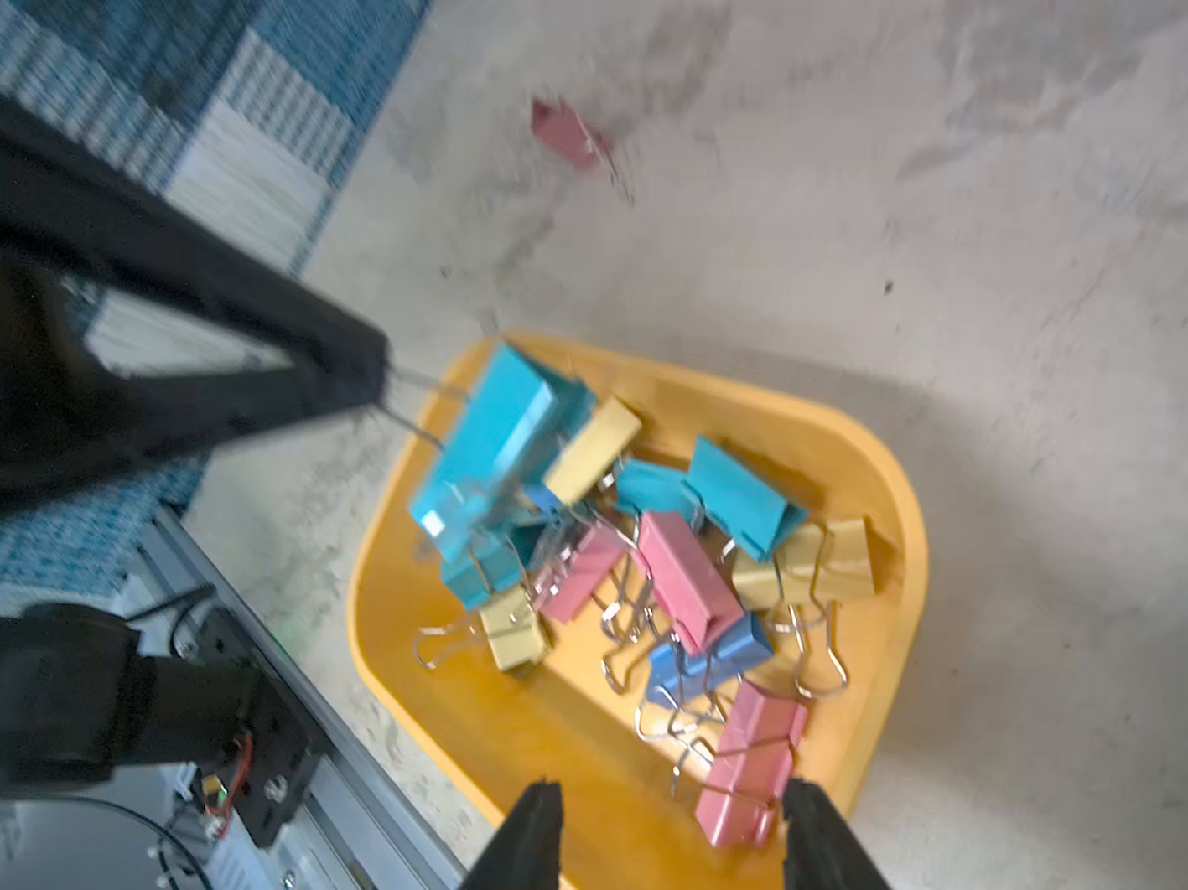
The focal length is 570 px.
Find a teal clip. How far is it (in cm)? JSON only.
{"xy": [755, 514], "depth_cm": 21.6}
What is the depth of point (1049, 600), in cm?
19.2
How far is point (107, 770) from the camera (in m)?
0.300
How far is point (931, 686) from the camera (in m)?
0.202
